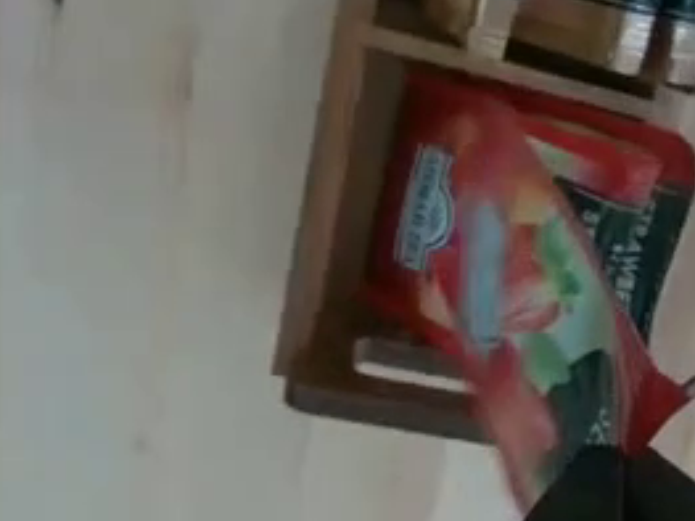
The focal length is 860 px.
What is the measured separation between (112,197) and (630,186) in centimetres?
14.3

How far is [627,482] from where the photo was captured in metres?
0.087

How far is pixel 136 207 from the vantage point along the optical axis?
25.4cm

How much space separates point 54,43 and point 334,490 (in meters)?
0.149

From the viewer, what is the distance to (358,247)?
0.210 metres

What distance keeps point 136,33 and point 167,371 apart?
0.095m

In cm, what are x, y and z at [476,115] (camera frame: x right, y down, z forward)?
(2.6, -2.8, 17.0)

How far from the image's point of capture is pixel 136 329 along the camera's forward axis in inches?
10.46

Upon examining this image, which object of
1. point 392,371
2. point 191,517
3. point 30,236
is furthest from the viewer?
point 191,517

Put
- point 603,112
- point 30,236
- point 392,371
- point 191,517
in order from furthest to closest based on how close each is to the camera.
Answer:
1. point 191,517
2. point 30,236
3. point 392,371
4. point 603,112

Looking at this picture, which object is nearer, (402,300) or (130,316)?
(402,300)

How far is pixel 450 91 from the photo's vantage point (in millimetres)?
186

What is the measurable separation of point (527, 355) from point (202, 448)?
172mm

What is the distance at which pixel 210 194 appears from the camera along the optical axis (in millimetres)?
251

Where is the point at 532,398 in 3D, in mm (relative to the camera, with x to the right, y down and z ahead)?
(27, 20, 122)

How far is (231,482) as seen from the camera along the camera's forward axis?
0.279 meters

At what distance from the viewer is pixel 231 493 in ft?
0.920

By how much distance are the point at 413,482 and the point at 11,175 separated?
5.68 inches

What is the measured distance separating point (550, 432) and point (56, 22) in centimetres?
18.0

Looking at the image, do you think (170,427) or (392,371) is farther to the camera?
(170,427)

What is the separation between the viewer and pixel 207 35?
238 millimetres

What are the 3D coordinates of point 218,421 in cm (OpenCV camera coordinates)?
(-3.8, 5.0, 27.3)
